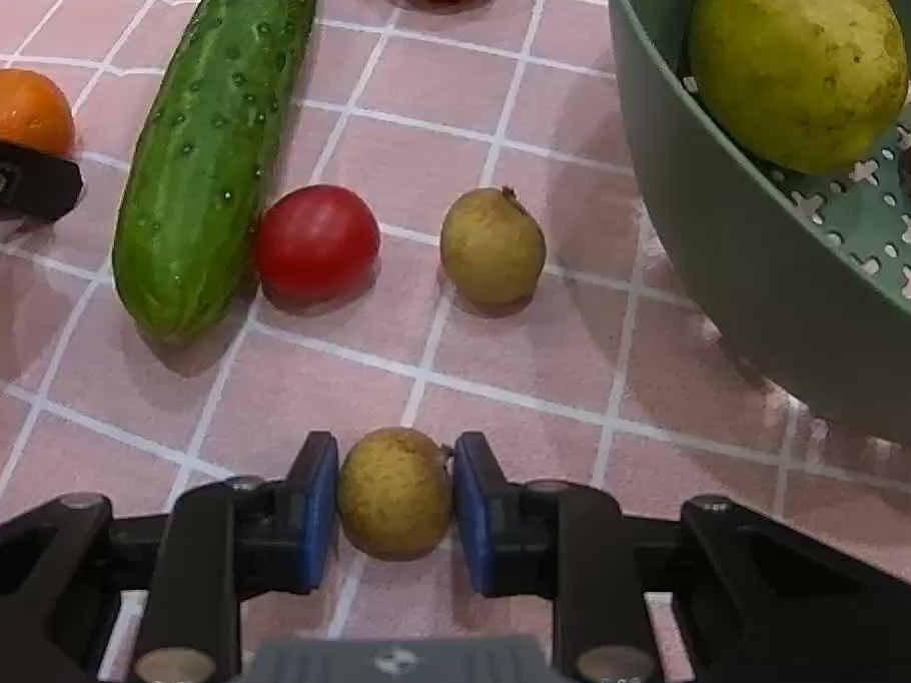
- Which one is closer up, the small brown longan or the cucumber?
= small brown longan
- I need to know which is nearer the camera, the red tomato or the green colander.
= green colander
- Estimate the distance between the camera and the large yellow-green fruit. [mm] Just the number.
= 168
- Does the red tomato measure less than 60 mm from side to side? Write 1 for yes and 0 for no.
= 1
